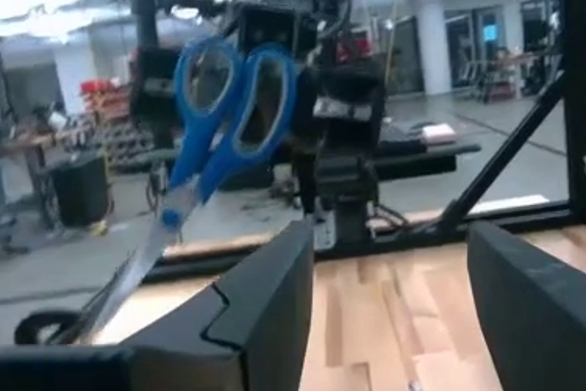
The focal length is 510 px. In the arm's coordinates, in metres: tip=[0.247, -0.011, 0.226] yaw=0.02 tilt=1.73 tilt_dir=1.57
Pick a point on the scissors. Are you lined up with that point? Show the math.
Scissors: at (217, 118)
Going straight down, the gripper lands: below the image
Error right in the image ≈ -0.074 m
Error up in the image ≈ 0.150 m
Image right, in the arm's axes = (cos(yaw), sin(yaw)) = (cos(0.02), sin(0.02)) = (1.000, 0.020)
Image up, in the arm's axes = (-sin(yaw), cos(yaw)) = (-0.020, 1.000)
Move = error right · image right + error up · image up = -0.074 · (1.000, 0.020) + 0.150 · (-0.020, 1.000) = (-0.077, 0.149) m
Goal = tip + move = (0.247, -0.011) + (-0.077, 0.149) = (0.170, 0.138) m
Length of the move = √((-0.077)² + 0.149²) = 0.168 m
Lined up (within 0.02 m)? 0.168 ≥ 0.02, so no
